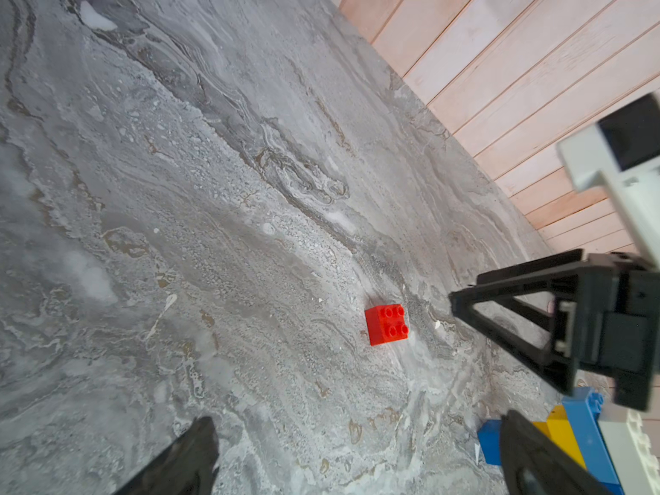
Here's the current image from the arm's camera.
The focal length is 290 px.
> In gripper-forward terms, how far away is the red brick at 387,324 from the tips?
Around 0.144 m.
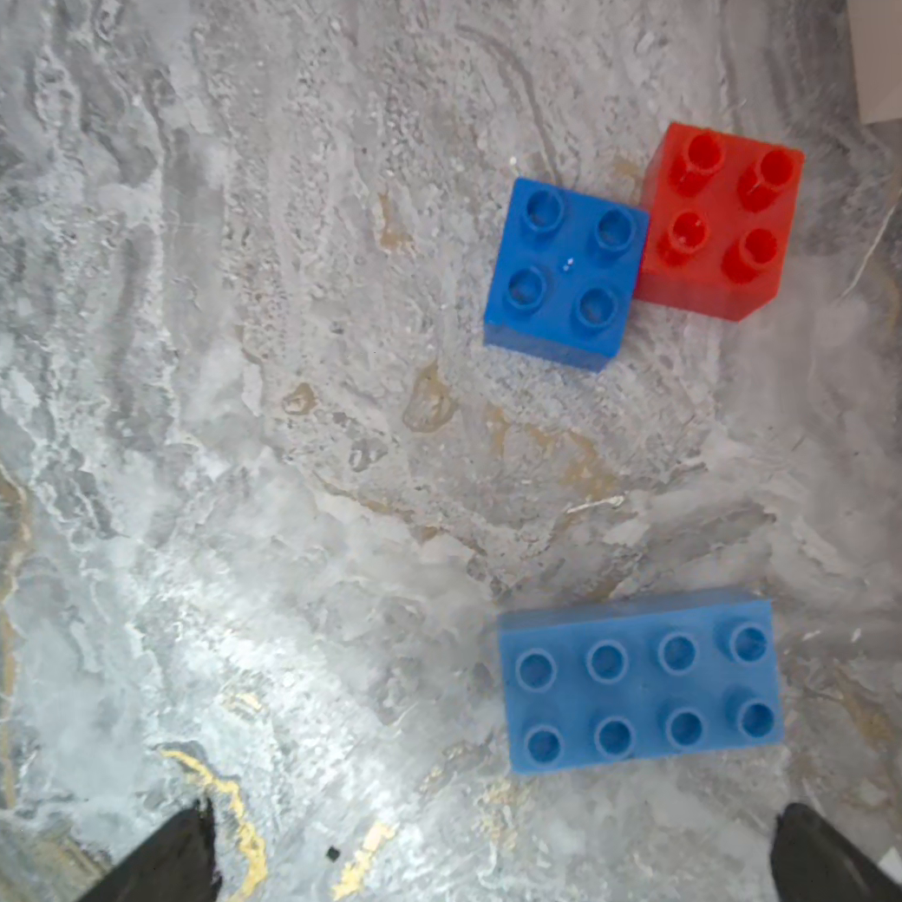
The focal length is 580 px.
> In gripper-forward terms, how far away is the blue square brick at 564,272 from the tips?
Around 0.079 m.
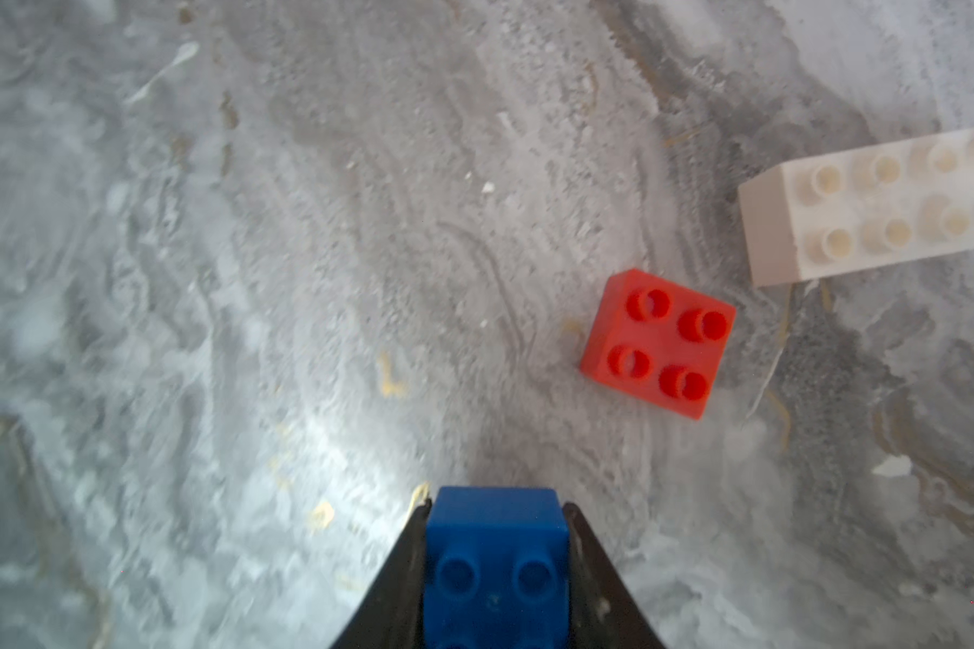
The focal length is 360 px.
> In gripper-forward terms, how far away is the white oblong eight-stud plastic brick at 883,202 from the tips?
Around 0.039 m.
